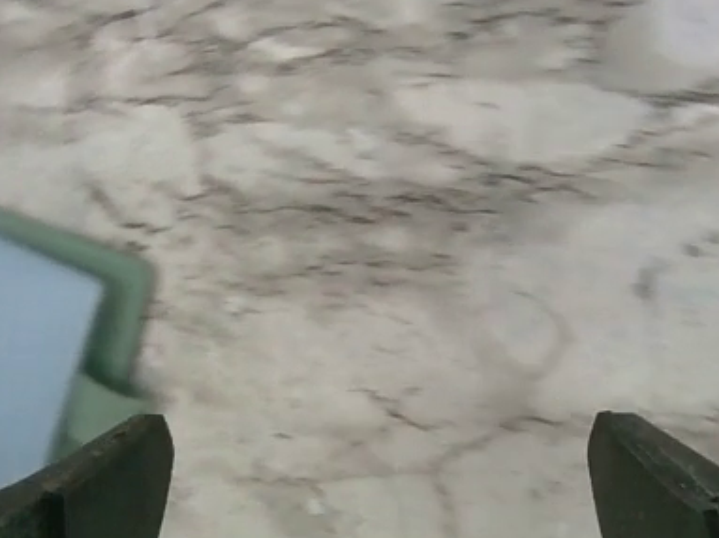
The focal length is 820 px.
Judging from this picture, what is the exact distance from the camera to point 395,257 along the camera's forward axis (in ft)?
0.851

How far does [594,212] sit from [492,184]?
0.105ft

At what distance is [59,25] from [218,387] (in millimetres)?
129

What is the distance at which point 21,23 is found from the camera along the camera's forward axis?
0.917ft

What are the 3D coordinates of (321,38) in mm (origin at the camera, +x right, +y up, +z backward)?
(-11, 71, -258)

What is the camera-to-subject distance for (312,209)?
0.865ft

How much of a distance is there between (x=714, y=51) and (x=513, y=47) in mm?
58

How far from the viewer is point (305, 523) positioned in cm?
27.6

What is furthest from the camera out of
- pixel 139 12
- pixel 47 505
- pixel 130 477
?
pixel 139 12

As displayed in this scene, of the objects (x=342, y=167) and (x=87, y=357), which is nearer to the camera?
(x=342, y=167)

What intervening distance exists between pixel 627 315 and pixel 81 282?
7.09 inches

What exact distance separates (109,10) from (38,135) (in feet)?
0.158

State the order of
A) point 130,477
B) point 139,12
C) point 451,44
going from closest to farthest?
point 130,477
point 451,44
point 139,12

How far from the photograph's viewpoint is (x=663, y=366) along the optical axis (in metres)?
0.244

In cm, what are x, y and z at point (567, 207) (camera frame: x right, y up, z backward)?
(6.4, 1.9, -24.6)

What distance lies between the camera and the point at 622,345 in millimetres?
246

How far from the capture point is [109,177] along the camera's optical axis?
278 millimetres

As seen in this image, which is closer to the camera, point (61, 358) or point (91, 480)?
point (91, 480)

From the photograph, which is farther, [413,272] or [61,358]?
[61,358]

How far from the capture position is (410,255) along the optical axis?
0.258 metres

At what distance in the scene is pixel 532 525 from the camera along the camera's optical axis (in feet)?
0.846

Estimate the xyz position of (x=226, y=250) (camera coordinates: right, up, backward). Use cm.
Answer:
(-4.3, 0.6, -27.2)

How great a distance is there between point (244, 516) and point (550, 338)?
0.401ft
